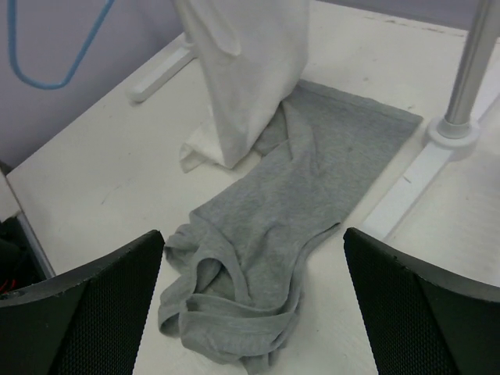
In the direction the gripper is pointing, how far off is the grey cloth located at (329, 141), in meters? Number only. 0.254
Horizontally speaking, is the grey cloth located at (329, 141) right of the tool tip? yes
